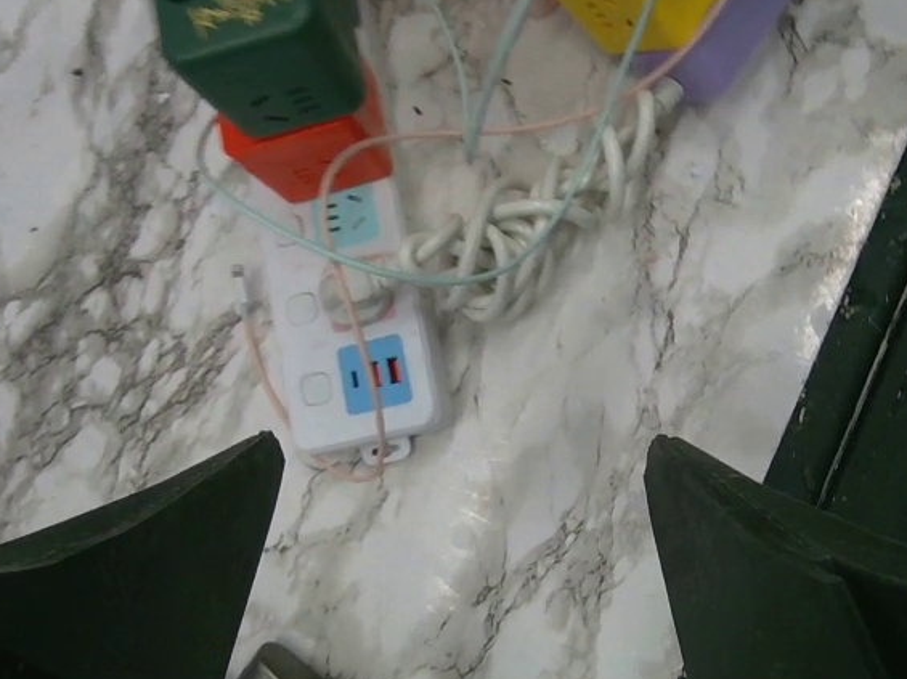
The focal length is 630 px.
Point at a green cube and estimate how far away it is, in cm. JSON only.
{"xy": [268, 50], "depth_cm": 20.7}
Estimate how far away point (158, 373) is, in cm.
36.5
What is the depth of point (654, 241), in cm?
31.7
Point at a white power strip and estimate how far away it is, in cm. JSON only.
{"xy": [329, 400], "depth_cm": 31.1}
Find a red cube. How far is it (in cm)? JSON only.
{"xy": [289, 162], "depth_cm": 27.9}
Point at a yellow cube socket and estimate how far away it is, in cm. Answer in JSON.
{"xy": [607, 7], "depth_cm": 27.1}
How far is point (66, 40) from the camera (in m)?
0.40
